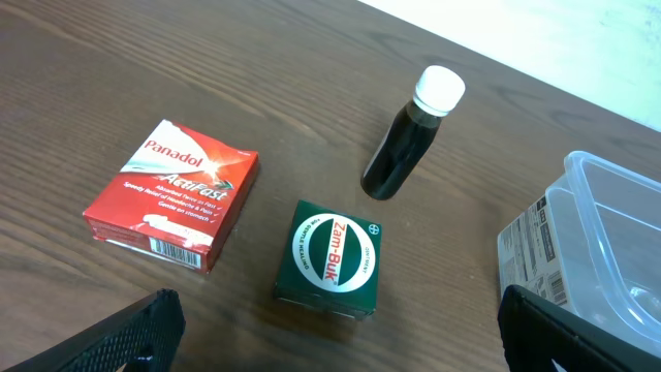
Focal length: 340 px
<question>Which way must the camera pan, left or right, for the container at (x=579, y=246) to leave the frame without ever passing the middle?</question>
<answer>left</answer>
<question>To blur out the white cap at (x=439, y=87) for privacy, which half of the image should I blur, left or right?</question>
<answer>right</answer>
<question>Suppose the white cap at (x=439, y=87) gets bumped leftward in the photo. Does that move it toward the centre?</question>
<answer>yes</answer>
